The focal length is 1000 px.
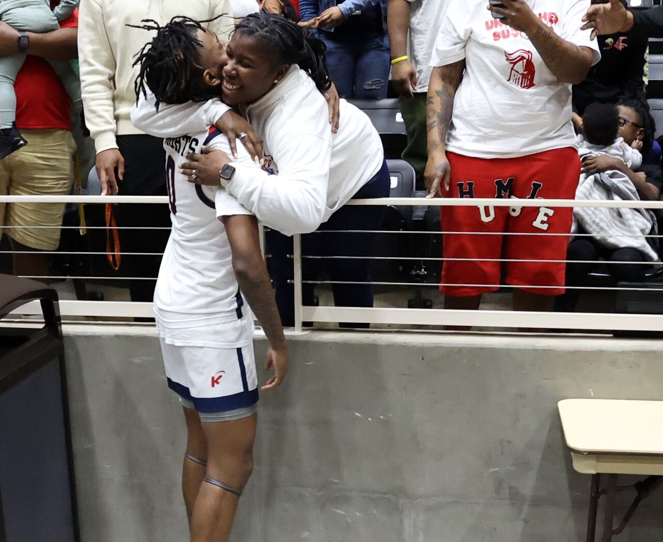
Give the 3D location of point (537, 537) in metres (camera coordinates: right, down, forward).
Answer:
(0.74, 0.96, 3.70)

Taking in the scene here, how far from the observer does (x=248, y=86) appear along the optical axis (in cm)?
284

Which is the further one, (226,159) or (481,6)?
(481,6)

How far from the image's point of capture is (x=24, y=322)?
3.89 m

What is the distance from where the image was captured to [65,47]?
12.9 ft

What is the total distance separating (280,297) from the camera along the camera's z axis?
3.68m

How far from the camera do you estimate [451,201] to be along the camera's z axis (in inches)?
133

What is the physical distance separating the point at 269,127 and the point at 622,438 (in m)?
1.46

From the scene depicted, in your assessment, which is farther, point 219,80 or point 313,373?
point 313,373

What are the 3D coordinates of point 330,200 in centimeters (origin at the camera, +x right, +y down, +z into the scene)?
(-1, -23, 324)

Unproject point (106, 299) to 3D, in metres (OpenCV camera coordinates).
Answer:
(-1.06, 0.13, 4.66)

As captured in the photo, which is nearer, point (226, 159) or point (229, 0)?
point (226, 159)

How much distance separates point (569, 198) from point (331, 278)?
89 cm

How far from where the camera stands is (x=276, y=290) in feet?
12.2

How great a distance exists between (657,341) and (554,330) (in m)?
0.35

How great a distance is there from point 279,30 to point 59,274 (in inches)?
80.6

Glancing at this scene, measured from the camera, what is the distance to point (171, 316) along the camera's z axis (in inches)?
122

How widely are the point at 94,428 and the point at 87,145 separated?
1666 millimetres

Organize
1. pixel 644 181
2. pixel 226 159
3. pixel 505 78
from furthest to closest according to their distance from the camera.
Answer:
1. pixel 644 181
2. pixel 505 78
3. pixel 226 159

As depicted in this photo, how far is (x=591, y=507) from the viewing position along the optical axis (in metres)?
3.44

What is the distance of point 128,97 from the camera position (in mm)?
3661

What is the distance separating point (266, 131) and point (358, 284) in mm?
859

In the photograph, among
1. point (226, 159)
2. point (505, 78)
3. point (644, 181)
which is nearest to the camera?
point (226, 159)
